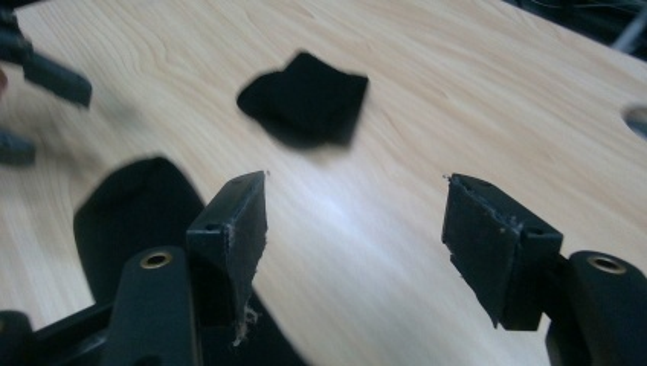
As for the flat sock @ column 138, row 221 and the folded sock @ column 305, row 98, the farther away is the folded sock.
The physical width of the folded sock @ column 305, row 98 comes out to 9.6 centimetres.
